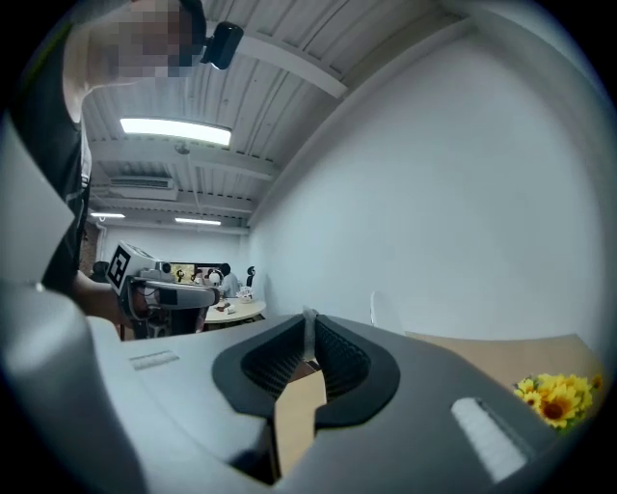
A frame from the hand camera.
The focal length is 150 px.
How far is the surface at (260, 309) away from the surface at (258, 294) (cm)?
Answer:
174.4 cm
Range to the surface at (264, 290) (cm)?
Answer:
248.0 cm
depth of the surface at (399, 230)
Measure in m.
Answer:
0.707 m
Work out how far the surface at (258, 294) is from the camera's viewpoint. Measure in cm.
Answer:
280.5 cm
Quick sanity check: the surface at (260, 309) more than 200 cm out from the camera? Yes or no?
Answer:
no
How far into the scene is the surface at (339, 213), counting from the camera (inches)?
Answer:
42.3 in
